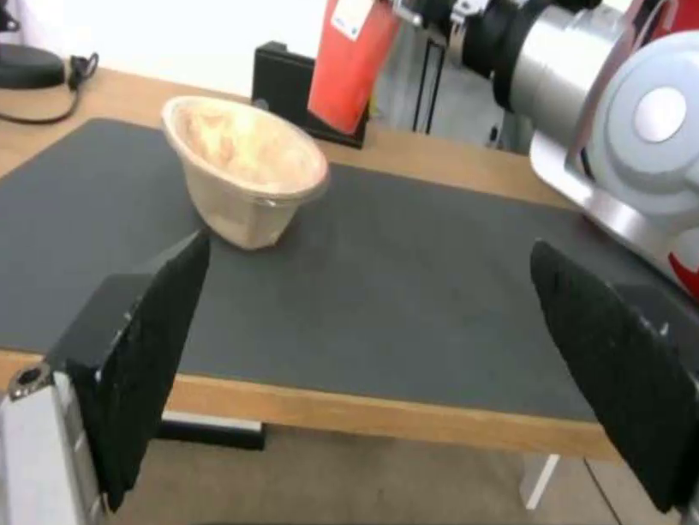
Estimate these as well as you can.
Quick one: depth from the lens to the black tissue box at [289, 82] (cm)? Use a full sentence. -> The black tissue box at [289, 82] appears at a camera distance of 69.1 centimeters.
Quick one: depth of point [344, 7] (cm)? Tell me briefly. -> Point [344, 7] appears at a camera distance of 43.1 centimeters.
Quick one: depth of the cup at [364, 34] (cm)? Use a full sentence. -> The cup at [364, 34] appears at a camera distance of 43.8 centimeters.
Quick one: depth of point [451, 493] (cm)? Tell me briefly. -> Point [451, 493] appears at a camera distance of 126.9 centimeters.
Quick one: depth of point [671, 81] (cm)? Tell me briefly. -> Point [671, 81] appears at a camera distance of 25.1 centimeters.
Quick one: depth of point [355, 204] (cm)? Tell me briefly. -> Point [355, 204] appears at a camera distance of 53.4 centimeters.
